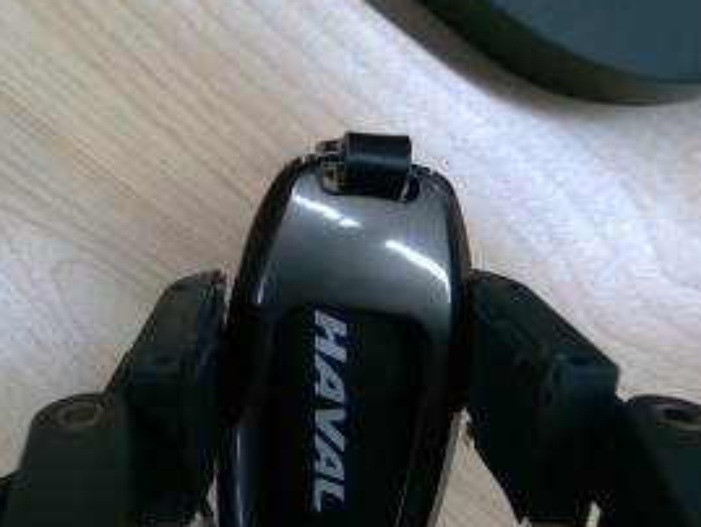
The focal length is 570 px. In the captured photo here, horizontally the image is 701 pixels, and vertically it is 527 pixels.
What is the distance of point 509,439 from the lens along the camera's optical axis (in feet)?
0.257

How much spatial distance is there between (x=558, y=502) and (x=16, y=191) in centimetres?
17.8

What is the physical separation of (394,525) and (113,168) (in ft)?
0.462

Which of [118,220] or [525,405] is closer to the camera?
[525,405]

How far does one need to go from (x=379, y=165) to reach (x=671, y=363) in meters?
0.144

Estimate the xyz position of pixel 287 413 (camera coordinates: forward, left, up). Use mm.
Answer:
(84, 9, -22)

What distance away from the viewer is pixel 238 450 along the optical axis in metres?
0.084

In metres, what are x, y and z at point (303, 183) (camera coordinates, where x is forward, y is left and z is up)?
(0.085, 0.007, 0.012)

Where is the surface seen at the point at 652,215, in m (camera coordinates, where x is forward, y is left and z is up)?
(0.180, -0.090, 0.014)

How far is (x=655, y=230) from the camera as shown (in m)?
0.180

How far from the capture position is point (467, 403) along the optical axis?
9.0cm

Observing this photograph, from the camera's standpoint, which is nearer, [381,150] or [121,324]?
[381,150]

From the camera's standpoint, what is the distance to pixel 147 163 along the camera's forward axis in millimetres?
176

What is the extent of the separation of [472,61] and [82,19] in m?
0.122

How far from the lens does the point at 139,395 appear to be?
67 mm

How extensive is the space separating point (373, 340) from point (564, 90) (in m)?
0.123

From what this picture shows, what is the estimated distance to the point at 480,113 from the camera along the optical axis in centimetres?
17.7

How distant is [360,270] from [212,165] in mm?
107

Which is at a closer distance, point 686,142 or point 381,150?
point 381,150

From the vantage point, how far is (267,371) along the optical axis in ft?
0.273

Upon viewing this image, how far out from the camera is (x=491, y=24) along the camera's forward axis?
0.521 feet
